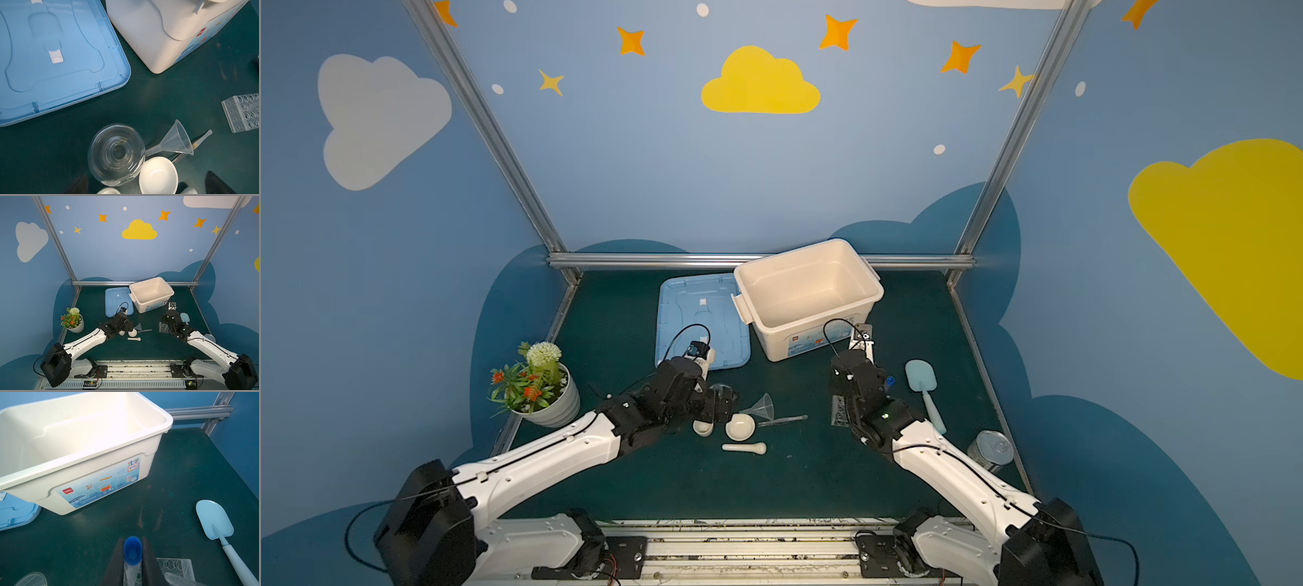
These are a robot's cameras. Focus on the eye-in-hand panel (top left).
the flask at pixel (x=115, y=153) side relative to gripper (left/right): Left.
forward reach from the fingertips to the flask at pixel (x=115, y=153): 0.049 m.
